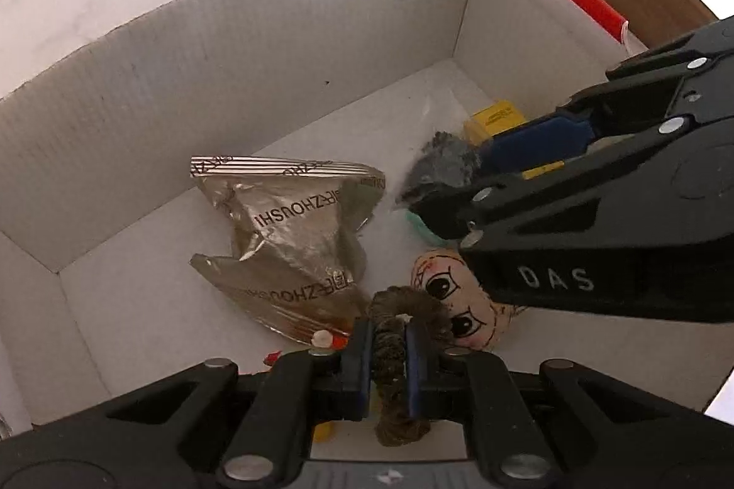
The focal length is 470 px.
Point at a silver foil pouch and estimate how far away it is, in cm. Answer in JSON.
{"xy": [293, 269], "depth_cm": 18.3}
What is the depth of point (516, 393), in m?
0.082
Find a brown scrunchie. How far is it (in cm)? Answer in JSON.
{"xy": [387, 309], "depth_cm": 15.4}
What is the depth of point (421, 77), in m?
0.284
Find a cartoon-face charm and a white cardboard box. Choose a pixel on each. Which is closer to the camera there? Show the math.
Cartoon-face charm: at (440, 273), depth: about 20.1 cm
White cardboard box: at (353, 48), depth: about 23.3 cm
Comparison: 20.1 < 23.3
Answer: cartoon-face charm
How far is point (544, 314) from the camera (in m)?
0.223
